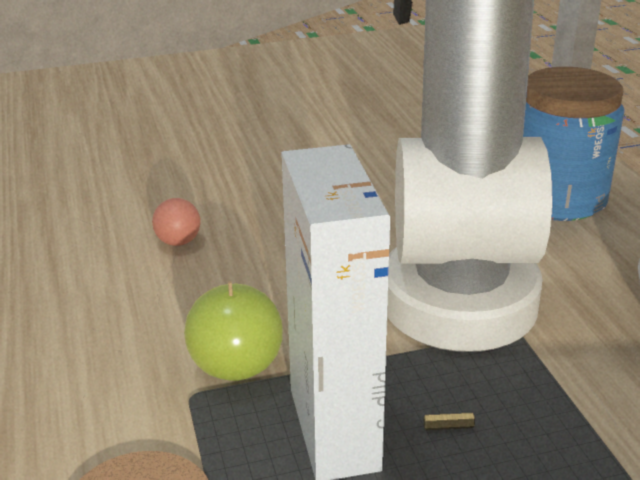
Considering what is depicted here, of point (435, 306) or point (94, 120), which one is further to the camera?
point (94, 120)

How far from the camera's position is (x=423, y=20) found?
378.9 centimetres

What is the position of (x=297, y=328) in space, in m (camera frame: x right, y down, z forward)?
(-0.013, 0.052, 0.530)

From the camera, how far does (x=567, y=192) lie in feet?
2.514

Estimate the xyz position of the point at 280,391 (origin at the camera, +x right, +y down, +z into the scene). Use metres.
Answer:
(-0.026, 0.102, 0.600)

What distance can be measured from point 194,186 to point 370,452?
15.66 inches

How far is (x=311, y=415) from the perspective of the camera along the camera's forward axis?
1.692 ft

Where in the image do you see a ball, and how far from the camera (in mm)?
(176, 221), 736 mm

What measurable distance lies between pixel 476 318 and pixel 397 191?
109 millimetres

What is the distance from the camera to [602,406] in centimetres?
58.7

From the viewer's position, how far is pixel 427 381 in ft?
1.991

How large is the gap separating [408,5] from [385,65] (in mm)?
294

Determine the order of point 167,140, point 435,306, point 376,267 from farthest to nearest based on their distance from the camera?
point 167,140 → point 435,306 → point 376,267

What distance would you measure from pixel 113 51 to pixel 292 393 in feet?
9.130

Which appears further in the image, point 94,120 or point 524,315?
point 94,120

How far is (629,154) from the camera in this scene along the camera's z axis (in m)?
2.700

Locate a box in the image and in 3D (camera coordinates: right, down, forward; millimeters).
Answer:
(336, 307), at (9, 35, 466)

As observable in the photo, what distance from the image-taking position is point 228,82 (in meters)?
1.072

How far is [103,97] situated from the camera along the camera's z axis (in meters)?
1.038
